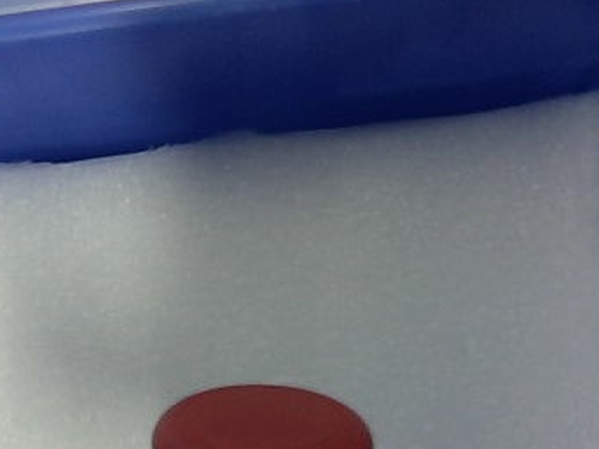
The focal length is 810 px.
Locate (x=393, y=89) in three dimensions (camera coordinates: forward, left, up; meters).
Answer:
(0.178, -0.020, 0.029)

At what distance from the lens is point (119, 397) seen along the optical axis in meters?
0.183

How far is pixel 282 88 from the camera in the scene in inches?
6.73

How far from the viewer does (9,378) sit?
0.179 metres

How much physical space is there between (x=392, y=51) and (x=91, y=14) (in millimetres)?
60

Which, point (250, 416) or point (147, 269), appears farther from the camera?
point (147, 269)

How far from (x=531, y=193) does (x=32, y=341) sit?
118 millimetres

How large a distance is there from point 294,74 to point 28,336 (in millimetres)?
84

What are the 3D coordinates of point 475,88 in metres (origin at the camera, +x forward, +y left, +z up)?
(0.182, -0.038, 0.030)

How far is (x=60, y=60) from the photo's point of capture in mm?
150

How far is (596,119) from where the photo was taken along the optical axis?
18.8 cm

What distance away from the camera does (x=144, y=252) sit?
0.596 feet

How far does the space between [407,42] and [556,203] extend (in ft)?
0.178

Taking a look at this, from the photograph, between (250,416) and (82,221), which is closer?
(250,416)

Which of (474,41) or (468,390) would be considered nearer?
(474,41)

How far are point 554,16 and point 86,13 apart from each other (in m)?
0.089

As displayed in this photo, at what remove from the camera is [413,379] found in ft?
0.622

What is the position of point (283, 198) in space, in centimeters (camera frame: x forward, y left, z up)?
(18.4, 0.4, 0.6)

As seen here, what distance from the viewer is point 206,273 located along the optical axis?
184 mm

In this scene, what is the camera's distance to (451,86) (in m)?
0.180

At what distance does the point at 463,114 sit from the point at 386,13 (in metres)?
0.042
